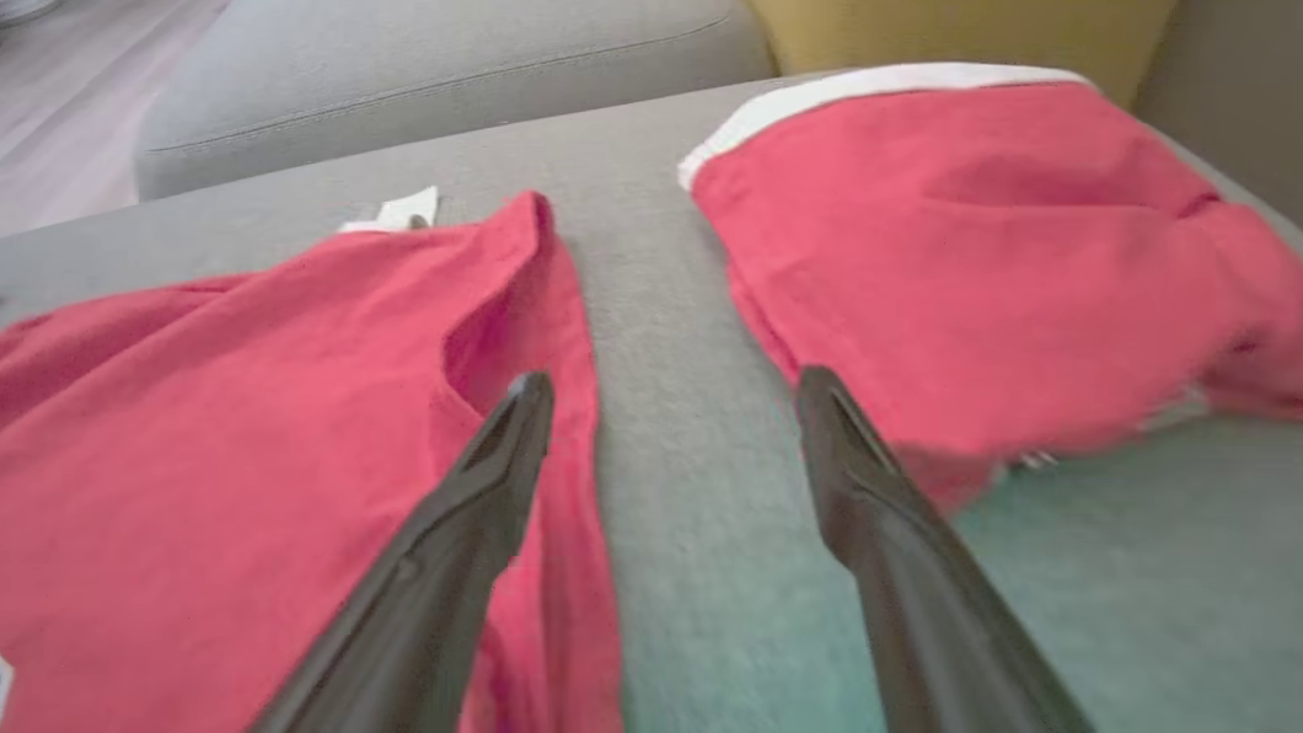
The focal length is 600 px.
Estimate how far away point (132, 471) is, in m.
0.171
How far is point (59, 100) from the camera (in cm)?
154.5
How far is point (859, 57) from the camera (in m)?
0.461
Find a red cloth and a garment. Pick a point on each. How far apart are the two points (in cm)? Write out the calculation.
Red cloth: at (165, 454), depth ≈ 17.4 cm
Garment: at (990, 257), depth ≈ 15.0 cm
Offset across the image ≈ 23.5 cm
Depth offset = 17.4 - 15.0 = 2.4 cm
Straight-line distance = √(offset across the image² + depth offset²) = √(23.5² + 2.4²) = 23.6 cm
